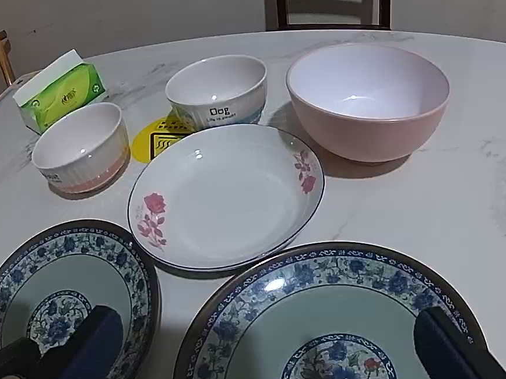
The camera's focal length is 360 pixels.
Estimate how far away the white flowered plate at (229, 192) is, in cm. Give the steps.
Physical span ≈ 17.2 cm
Edges: (133, 234), (317, 158)
Apparent span = √((317 − 133)² + (234 − 158)²) = 199 px
Depth = focal length × physical span ÷ apparent span = 360 × 17.2 ÷ 199 = 31.1 cm
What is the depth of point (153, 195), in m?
0.327
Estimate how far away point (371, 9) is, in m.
1.052
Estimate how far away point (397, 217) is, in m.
0.292
